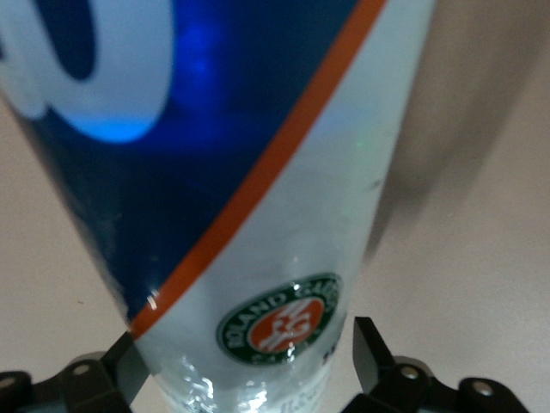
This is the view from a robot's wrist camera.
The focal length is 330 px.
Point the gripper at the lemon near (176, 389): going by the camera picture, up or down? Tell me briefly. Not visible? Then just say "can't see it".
can't see it
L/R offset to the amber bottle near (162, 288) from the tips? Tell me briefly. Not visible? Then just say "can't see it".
can't see it
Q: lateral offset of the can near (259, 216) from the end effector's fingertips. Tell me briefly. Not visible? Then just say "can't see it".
The left/right gap between the gripper fingers and the can near (259, 216) measures 0.6 centimeters right.
